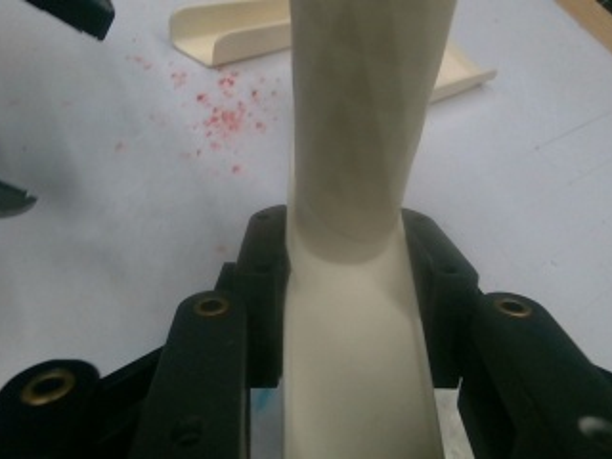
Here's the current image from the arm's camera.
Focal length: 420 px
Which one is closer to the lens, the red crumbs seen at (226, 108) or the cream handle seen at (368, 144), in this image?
The cream handle

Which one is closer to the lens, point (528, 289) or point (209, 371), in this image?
Point (209, 371)

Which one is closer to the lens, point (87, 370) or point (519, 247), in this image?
Point (87, 370)

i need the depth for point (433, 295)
80 millimetres

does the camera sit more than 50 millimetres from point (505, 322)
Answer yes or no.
Yes

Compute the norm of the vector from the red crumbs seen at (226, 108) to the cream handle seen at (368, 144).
175 millimetres

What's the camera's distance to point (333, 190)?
83 millimetres

